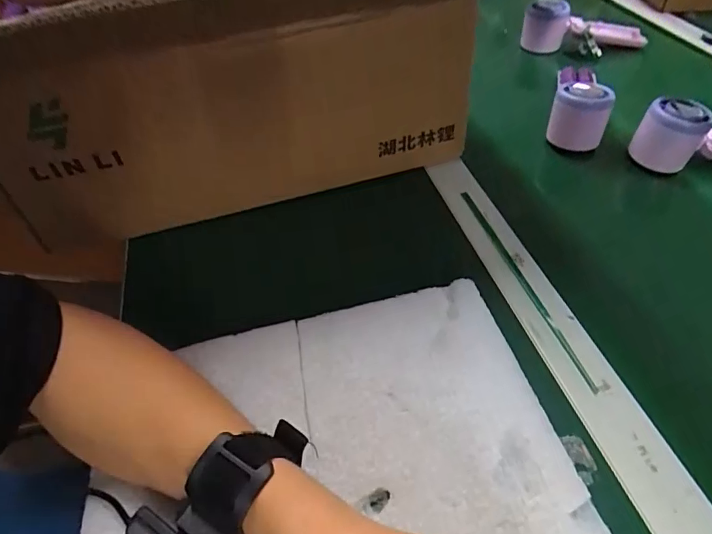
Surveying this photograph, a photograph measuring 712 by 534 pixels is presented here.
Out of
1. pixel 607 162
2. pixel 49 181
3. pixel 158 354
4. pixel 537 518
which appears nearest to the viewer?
pixel 537 518

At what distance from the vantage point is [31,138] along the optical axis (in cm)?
35.2

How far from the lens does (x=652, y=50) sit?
2.271 feet

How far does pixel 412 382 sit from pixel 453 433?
1.65 inches

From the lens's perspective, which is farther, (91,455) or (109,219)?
(109,219)

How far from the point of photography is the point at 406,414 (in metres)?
0.31

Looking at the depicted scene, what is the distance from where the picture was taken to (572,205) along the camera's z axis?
0.58 meters

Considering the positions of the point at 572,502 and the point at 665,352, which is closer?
the point at 572,502

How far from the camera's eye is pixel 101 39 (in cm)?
31.6

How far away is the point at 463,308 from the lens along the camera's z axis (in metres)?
0.36

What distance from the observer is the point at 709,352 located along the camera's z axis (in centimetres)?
66.2

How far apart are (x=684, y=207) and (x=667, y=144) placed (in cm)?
14.0

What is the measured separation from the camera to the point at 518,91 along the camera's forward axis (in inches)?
29.97

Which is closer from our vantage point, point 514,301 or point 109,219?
point 514,301

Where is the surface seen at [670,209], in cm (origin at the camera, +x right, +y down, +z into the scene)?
(37.5, -6.8, 57.4)

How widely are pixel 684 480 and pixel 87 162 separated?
46.5 centimetres

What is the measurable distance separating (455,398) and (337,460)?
86 mm

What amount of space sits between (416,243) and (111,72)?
0.31m

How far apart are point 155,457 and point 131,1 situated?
9.12 inches

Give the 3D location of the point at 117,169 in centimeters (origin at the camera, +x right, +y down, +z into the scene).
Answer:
(-19.4, -7.9, 39.4)

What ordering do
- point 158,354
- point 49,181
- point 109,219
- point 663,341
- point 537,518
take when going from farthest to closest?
point 663,341 > point 109,219 > point 49,181 > point 158,354 > point 537,518

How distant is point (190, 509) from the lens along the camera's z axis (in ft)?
0.80

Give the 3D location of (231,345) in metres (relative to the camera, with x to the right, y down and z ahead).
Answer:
(-0.091, 0.057, 0.351)
